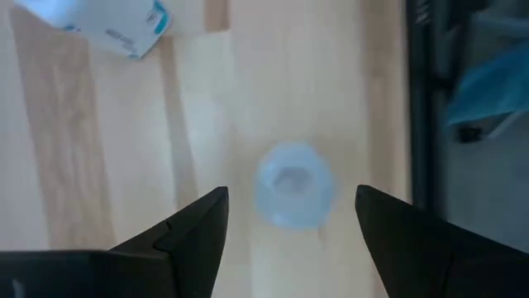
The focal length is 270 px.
**Question:** If the hand sits mid-frame, which side of it, right or left, has less room to spare because of the white bottle at (124, 24)?
**Answer:** Left.

**Question:** Were the small bottle at (296, 186) swapped with the white bottle at (124, 24), would the small bottle at (296, 186) move toward the left side of the frame?
**Answer:** Yes.

